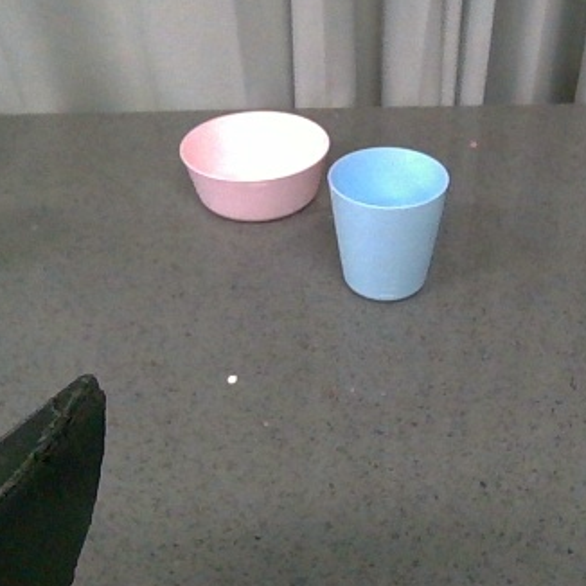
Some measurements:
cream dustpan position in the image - not found
pixel of the blue cup - <389, 223>
